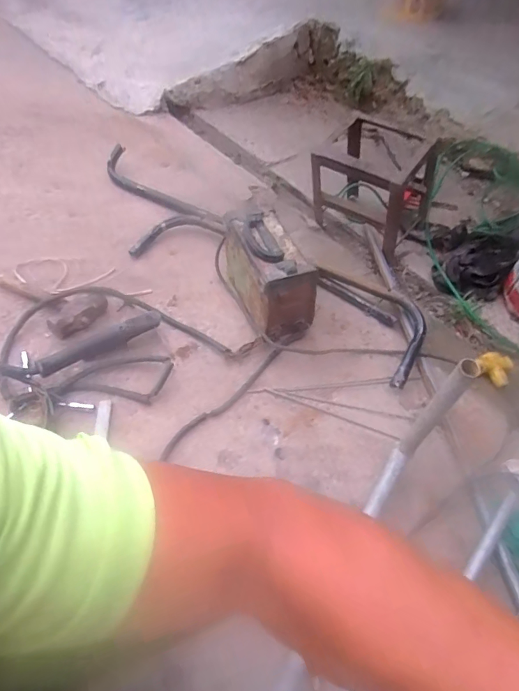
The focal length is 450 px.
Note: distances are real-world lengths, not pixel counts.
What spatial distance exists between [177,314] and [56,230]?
54.7cm

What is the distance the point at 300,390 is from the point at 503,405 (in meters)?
0.483

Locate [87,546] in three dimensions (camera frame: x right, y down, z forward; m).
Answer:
(-0.072, 0.084, 0.183)

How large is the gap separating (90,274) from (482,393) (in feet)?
3.481

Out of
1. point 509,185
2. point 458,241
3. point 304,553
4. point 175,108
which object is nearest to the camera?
point 304,553

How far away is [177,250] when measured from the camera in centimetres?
136.2

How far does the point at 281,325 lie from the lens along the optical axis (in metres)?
1.117

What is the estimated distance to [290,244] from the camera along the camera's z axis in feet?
3.562

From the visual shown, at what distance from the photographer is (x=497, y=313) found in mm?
1282

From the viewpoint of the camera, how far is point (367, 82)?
1989 mm

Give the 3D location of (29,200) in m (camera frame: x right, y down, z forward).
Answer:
(-0.744, -0.466, 1.501)

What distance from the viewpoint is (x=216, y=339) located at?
113.0 cm

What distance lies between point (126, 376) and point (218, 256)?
1.531 ft

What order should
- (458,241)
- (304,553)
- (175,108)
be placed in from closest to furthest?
(304,553), (458,241), (175,108)

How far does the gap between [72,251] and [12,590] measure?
52.69 inches

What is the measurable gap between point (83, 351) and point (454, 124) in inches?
61.27

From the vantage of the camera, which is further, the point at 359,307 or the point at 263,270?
the point at 359,307

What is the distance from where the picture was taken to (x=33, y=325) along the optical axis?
1120 millimetres

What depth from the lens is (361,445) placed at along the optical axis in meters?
0.963

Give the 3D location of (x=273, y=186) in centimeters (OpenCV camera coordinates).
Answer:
(5.1, -57.2, 168.6)

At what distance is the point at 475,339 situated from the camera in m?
1.220

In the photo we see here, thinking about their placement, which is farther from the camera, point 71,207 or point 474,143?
point 474,143

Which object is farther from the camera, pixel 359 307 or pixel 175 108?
pixel 175 108
